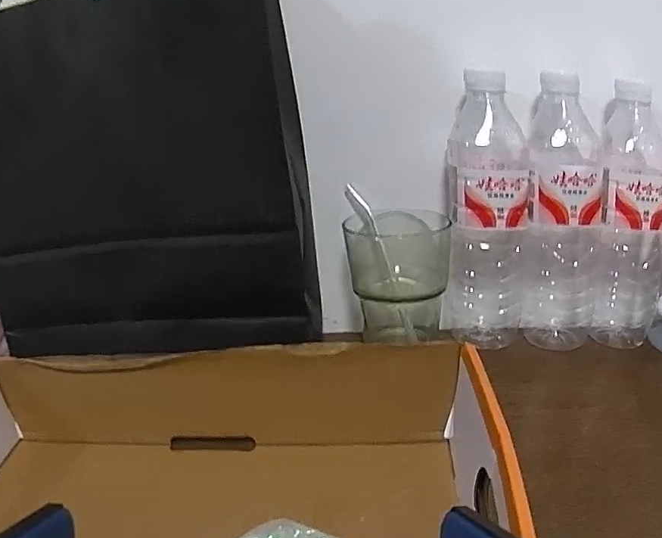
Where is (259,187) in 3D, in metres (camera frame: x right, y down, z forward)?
(-0.045, -0.054, 0.364)

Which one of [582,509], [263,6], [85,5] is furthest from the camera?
[85,5]

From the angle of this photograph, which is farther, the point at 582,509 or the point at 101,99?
the point at 101,99

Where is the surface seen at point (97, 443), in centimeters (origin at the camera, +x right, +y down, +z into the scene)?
(-16.6, 12.1, 36.4)

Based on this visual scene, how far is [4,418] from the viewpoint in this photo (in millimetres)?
349

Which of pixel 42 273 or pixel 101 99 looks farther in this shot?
pixel 42 273

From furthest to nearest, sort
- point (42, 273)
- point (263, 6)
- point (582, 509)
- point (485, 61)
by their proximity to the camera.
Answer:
point (485, 61)
point (42, 273)
point (263, 6)
point (582, 509)

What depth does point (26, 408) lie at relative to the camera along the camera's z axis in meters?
0.361

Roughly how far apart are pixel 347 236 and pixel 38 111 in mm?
254

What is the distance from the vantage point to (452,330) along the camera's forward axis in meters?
0.469

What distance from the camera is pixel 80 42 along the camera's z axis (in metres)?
0.355

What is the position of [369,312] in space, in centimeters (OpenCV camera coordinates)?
(3.1, 3.5, 45.2)

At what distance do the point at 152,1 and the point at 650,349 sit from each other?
0.486 metres

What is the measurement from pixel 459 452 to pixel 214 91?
0.269 metres

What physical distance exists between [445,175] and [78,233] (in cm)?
30.1

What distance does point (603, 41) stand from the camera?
0.417 m

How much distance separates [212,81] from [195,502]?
26.5 cm

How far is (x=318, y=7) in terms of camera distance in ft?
1.421

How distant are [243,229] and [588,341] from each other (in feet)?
1.041

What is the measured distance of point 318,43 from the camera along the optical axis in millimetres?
443

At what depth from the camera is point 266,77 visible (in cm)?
33.8

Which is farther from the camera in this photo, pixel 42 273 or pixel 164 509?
pixel 42 273

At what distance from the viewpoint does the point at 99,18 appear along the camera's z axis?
0.350 meters
